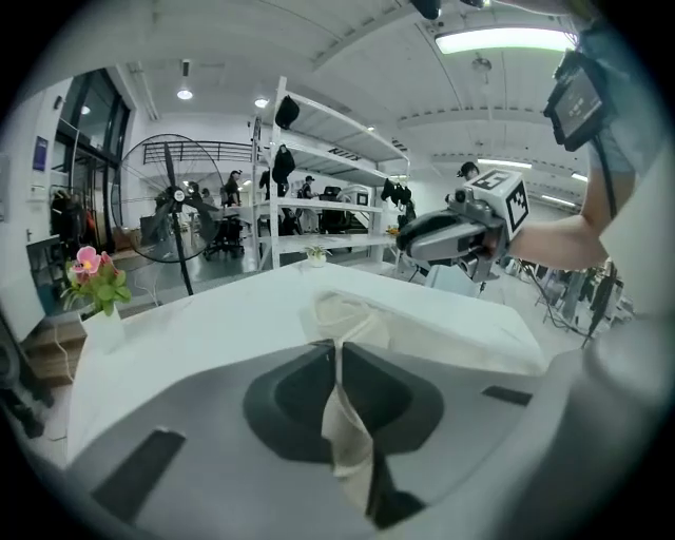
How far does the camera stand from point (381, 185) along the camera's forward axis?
2.236 m

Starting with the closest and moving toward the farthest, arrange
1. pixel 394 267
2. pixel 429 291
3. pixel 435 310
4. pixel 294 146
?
pixel 435 310
pixel 429 291
pixel 294 146
pixel 394 267

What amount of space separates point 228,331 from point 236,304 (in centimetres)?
8.7

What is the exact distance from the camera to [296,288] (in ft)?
1.273

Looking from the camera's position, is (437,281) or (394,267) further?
(394,267)

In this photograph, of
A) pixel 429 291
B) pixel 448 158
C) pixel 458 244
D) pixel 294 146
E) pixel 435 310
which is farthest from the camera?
pixel 448 158

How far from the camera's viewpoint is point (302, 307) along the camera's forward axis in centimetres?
30.9

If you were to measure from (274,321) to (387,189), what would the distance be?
1.941m

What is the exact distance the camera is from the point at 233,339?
0.206m

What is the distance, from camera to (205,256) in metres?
2.064

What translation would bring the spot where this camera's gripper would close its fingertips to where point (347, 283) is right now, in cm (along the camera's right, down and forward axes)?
(2.1, -0.7, 32.3)

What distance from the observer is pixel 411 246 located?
182 millimetres

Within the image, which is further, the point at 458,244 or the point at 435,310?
the point at 435,310

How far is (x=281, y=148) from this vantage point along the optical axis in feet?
2.995

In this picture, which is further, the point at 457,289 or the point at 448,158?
the point at 448,158

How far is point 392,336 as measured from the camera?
0.234 meters

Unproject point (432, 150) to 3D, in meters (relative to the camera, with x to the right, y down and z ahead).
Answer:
(2.513, -3.040, 3.247)

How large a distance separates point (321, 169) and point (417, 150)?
3.169 meters

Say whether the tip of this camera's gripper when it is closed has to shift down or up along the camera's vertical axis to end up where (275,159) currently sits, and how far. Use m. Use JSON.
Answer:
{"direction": "up", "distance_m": 0.764}

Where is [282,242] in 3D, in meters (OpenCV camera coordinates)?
(-0.513, -0.226, 1.439)

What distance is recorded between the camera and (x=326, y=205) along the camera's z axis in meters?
1.327

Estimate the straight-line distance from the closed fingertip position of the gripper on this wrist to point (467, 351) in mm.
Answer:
229

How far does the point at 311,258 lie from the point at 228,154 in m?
7.148

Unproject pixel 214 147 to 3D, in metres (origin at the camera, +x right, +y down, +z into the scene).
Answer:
(-4.548, -4.441, 4.206)

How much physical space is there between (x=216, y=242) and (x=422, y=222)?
2813 millimetres

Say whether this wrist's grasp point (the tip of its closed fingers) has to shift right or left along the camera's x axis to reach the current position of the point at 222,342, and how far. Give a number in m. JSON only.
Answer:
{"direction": "left", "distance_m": 0.181}

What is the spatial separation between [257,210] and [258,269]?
0.628 metres
